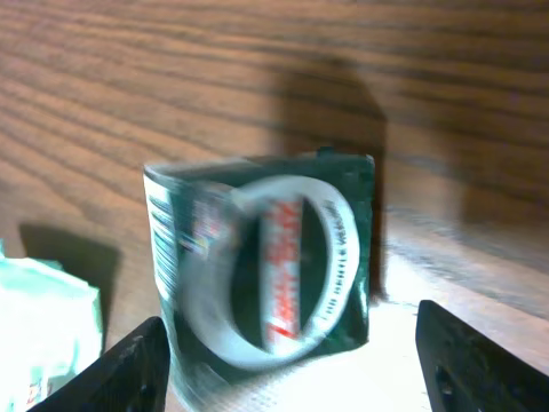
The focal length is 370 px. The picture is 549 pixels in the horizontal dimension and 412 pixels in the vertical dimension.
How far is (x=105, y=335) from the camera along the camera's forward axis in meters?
0.206

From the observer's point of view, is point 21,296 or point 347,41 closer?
point 347,41

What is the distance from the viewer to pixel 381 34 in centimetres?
11.4

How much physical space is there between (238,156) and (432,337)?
94 mm

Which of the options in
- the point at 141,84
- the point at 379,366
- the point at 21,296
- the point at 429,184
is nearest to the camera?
the point at 429,184

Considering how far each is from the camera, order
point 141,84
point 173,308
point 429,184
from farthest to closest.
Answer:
point 141,84 → point 429,184 → point 173,308

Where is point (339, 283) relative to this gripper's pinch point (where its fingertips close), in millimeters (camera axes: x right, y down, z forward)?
(18, -12, 13)

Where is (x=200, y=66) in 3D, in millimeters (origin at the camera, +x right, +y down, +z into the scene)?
(-29, -54, 145)

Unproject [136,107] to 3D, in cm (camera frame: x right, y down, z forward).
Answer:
(-6.0, -4.4, 16.3)

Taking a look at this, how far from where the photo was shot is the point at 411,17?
110 millimetres

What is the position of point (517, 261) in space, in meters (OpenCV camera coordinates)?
(0.074, 0.017, 0.110)

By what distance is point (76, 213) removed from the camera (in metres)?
0.196

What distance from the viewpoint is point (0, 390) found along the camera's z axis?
19.1 centimetres

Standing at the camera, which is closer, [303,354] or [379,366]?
[303,354]

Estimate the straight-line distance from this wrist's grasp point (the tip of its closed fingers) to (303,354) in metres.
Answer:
0.016

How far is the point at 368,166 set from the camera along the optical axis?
11.0cm

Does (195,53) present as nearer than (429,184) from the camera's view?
No

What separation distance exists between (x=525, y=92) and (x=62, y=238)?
22.0cm

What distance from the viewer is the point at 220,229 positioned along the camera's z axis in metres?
0.091

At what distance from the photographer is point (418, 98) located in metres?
0.114

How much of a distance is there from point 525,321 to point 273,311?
0.260 ft

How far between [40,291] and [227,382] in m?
0.136

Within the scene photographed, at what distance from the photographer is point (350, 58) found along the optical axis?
120 millimetres

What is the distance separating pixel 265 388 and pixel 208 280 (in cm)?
3.7

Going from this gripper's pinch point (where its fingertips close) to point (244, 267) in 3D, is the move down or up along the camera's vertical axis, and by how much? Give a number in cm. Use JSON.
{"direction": "up", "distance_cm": 1.9}

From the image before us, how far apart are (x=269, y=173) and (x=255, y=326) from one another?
41mm

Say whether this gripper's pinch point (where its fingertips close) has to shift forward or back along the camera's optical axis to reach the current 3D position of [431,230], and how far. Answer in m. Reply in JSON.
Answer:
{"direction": "forward", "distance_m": 0.025}
